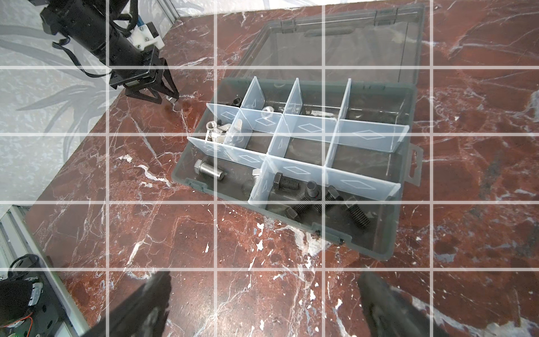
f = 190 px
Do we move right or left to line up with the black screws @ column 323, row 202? right
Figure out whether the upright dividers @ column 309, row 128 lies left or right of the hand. right
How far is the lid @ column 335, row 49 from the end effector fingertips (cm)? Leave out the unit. 39.5
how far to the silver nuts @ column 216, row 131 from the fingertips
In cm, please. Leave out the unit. 26.4
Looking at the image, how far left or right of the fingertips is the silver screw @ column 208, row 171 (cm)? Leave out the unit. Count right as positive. -8.6
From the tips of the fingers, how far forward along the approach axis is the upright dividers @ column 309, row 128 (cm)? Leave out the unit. 20.5
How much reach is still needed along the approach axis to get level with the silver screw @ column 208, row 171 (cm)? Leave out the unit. 22.1
